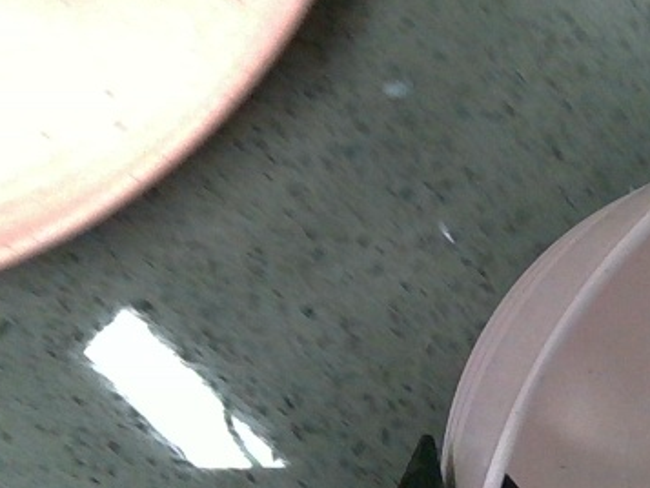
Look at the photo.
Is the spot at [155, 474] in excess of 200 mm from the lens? No.
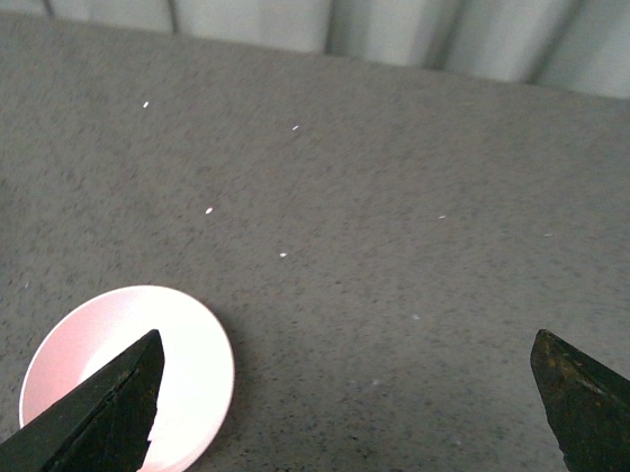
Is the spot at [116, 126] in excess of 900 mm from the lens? No.
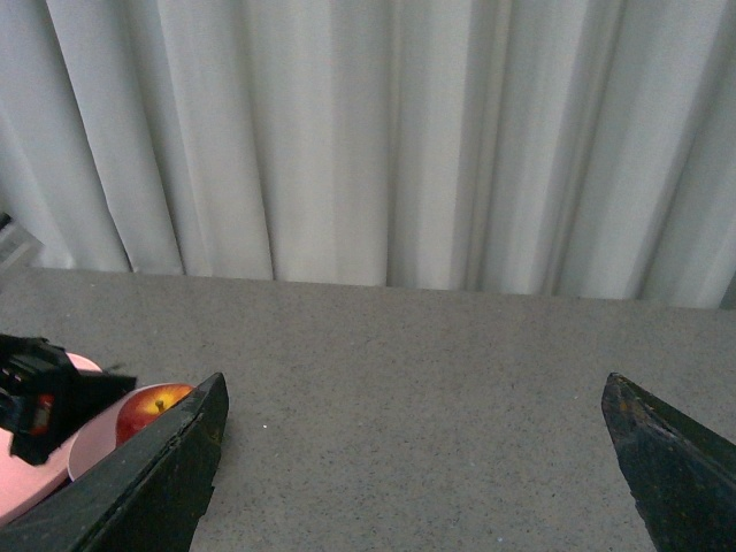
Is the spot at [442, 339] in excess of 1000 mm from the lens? No.
